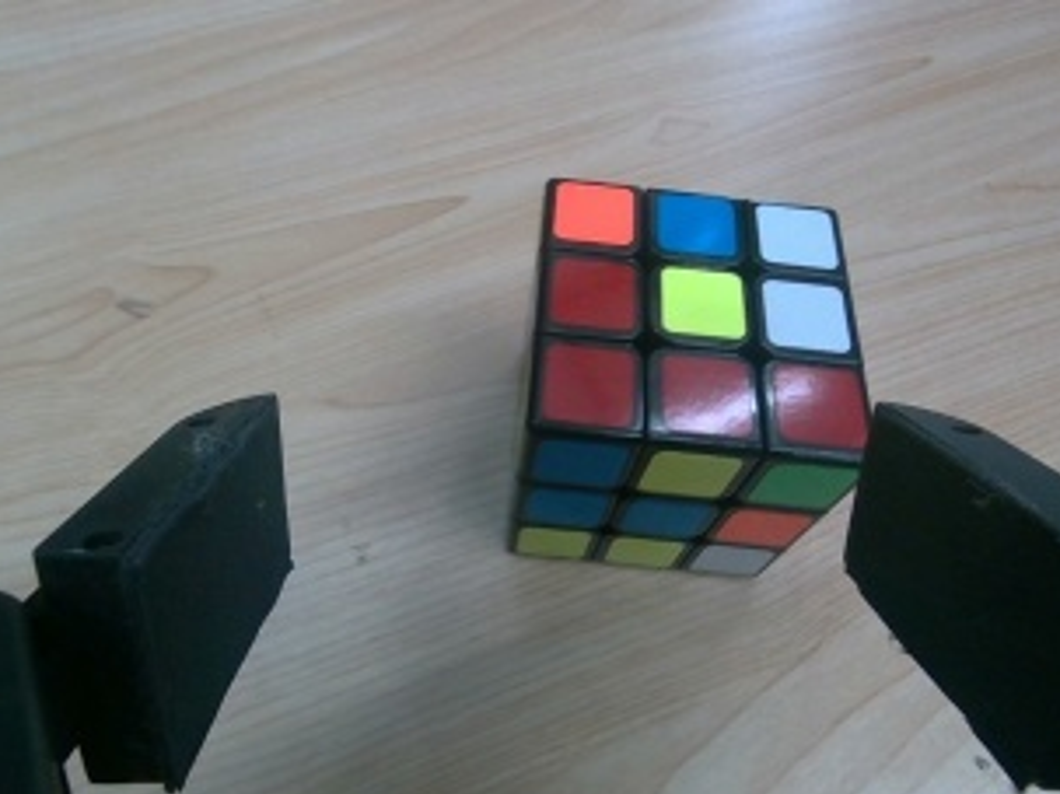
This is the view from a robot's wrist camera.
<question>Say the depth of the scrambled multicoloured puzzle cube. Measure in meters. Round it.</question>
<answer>about 0.12 metres</answer>
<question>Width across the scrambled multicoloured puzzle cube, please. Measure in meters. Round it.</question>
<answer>about 0.06 metres</answer>
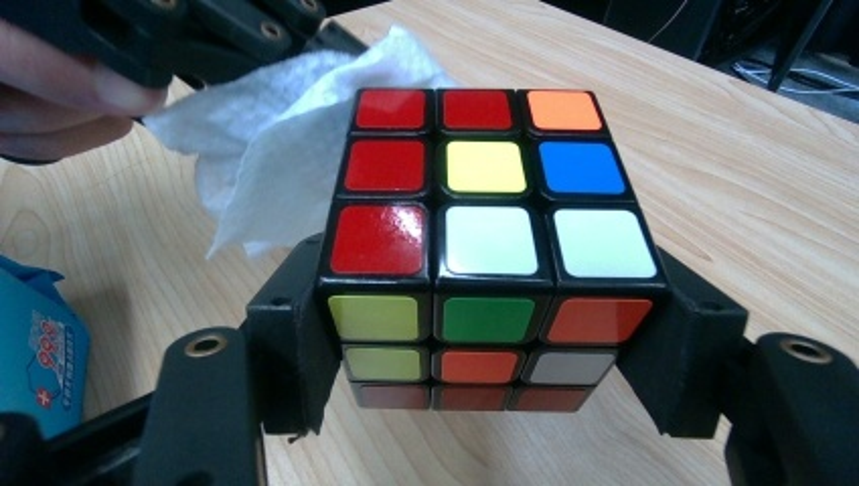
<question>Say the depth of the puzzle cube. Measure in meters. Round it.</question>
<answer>about 0.06 metres</answer>
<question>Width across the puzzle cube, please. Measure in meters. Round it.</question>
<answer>about 0.05 metres</answer>
